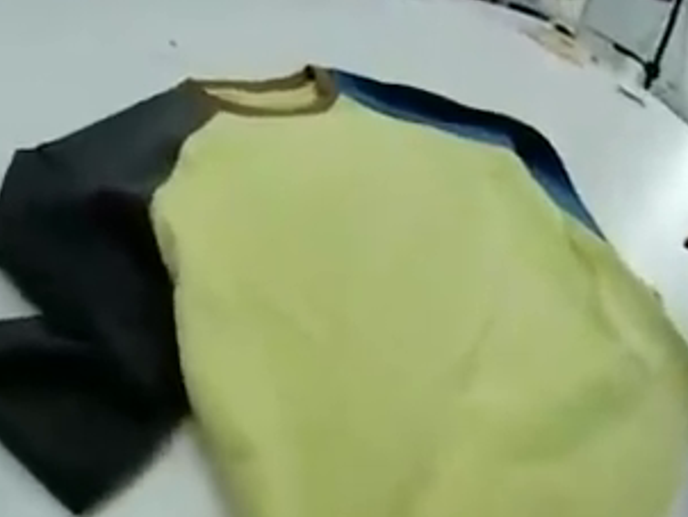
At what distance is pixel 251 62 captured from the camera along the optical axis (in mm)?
449

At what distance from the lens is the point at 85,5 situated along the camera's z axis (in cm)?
53.6

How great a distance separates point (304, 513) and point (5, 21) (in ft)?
2.160

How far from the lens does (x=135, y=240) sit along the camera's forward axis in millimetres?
207

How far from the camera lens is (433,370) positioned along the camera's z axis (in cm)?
22.4

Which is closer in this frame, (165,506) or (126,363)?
(165,506)

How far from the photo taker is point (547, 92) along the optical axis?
2.410ft

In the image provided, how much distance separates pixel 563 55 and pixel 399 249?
1191mm

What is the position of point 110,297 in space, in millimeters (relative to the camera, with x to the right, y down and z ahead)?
(-98, 15, 186)

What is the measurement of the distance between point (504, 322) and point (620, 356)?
103mm

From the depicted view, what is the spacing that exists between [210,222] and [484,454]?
0.179 m

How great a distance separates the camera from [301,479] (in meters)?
0.166

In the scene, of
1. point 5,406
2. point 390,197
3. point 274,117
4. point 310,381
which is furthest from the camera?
point 274,117

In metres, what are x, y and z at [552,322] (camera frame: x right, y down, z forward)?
(0.132, 0.034, 0.282)

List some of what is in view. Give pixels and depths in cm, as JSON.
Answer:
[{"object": "thin blue strip", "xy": [500, 140], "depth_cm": 43.4}]

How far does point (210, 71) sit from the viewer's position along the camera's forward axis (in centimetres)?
41.3

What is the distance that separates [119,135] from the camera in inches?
11.29

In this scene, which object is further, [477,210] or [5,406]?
[477,210]
